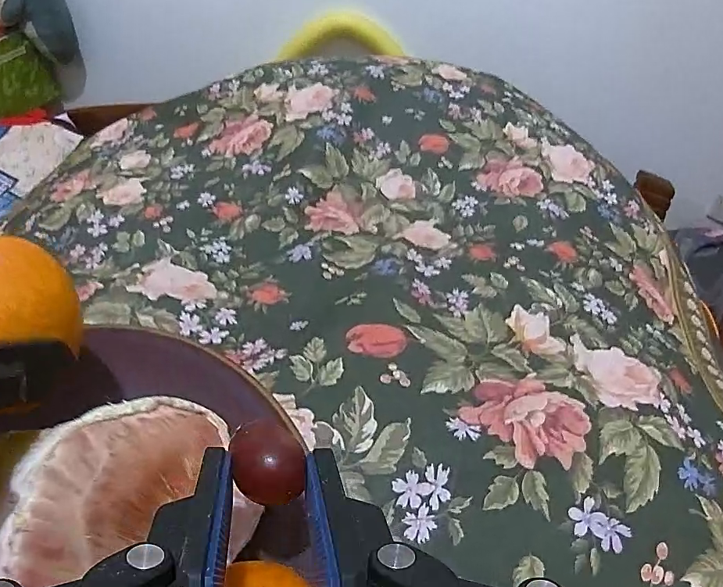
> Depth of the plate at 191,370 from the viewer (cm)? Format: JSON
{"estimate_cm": 17.7}
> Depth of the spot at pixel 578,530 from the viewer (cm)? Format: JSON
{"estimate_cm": 15.3}
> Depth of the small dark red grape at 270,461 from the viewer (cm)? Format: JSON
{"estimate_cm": 10.5}
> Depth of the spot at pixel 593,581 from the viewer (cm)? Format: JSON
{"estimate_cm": 13.8}
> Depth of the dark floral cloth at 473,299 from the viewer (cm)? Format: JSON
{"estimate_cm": 27.8}
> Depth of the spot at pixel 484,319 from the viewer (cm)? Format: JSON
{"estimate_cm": 26.2}
